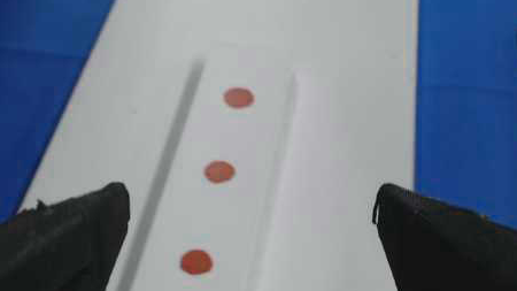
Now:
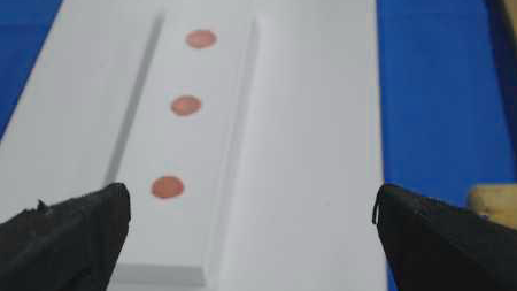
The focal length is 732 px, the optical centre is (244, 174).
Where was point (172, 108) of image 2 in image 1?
[206, 174]
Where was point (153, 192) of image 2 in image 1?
[181, 266]
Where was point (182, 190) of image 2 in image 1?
[210, 267]
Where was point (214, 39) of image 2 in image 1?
[251, 99]
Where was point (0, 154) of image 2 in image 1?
[28, 200]
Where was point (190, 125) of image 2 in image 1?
[222, 195]
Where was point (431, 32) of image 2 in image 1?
[469, 110]
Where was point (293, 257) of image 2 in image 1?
out of view
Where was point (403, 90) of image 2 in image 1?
[438, 171]
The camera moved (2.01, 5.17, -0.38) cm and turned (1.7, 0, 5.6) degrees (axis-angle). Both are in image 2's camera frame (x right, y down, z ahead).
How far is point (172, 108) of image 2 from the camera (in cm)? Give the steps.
In image 1: (206, 174)
Lens distortion: small
Without the rotation = (206, 174) rotated by (-1.7, 0, -5.6) degrees = (207, 199)
Shift in y = 199 - 108 = 91 px
Pixels from centre = 199 - 174 = 25 px
Depth = (focal length × move down - pixels from centre × move ahead) / shift = (732 × 5.17 - 25 × (-0.38)) / 91 = (3784.44 - (-9.5)) / 91 = 3793.94 / 91 = 41.7 cm
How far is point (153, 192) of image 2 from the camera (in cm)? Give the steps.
In image 1: (181, 266)
Lens distortion: small
Without the rotation = (181, 266) rotated by (-1.7, 0, -5.6) degrees = (191, 294)
Shift in y = 294 - 192 = 102 px
Pixels from centre = 294 - 174 = 120 px
Depth = (focal length × move down - pixels from centre × move ahead) / shift = (732 × 5.17 - 120 × (-0.38)) / 102 = (3784.44 - (-45.6)) / 102 = 3830.04 / 102 = 37.5 cm
